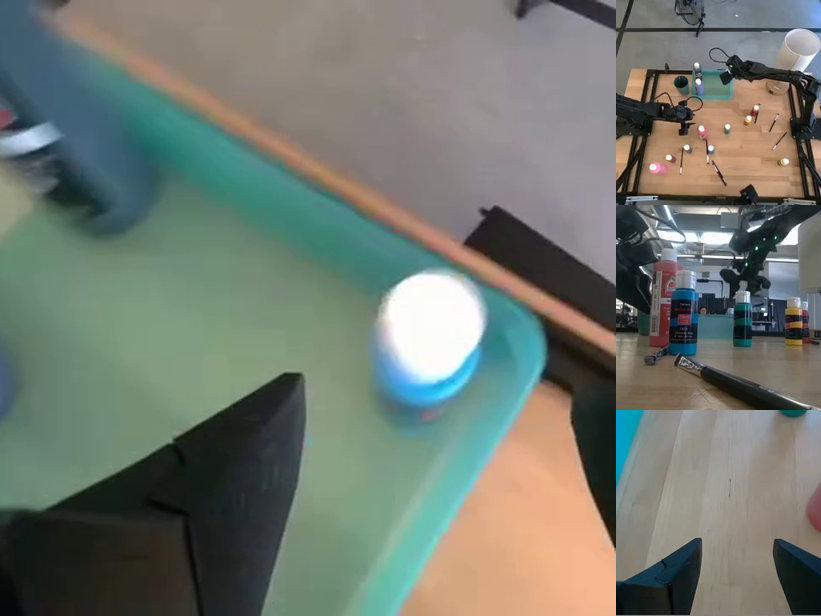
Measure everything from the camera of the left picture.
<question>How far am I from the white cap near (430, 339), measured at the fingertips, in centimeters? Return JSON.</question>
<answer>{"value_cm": 4.6}</answer>
